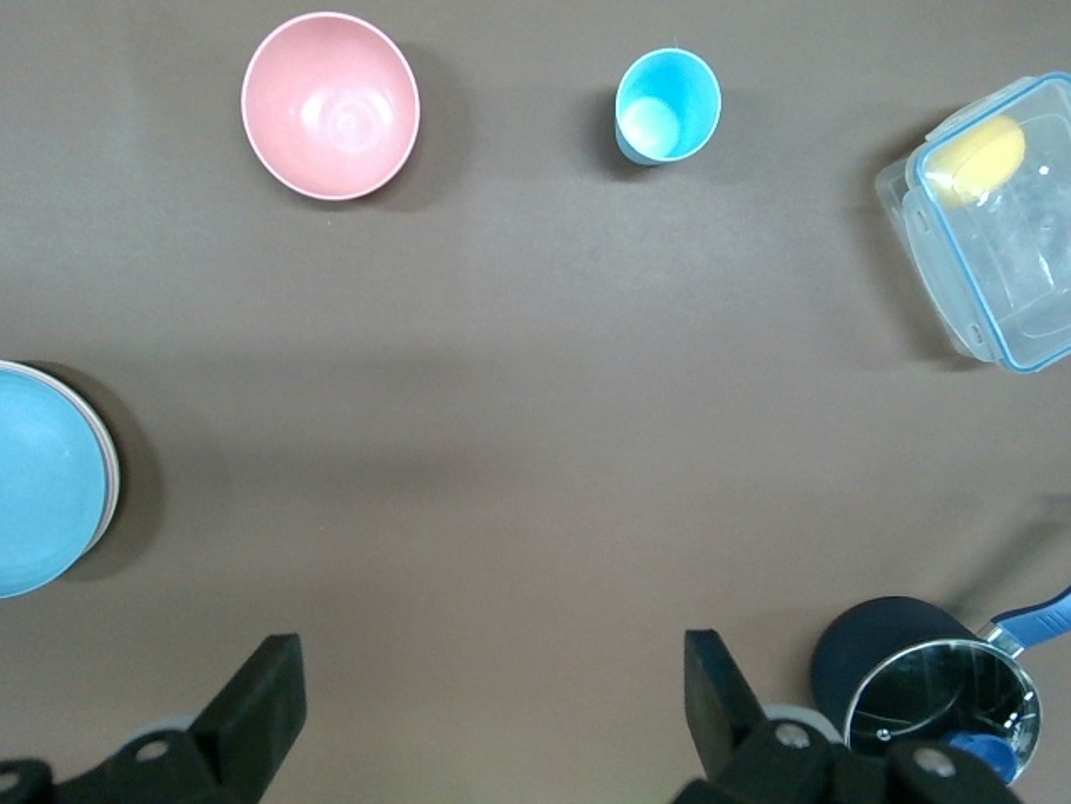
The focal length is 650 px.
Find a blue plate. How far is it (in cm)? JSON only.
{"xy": [57, 453], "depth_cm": 56.9}
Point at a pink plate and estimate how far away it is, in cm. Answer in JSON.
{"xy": [328, 91], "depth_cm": 52.9}
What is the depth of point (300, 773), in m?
0.650
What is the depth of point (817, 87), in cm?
54.5
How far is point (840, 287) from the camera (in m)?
0.574
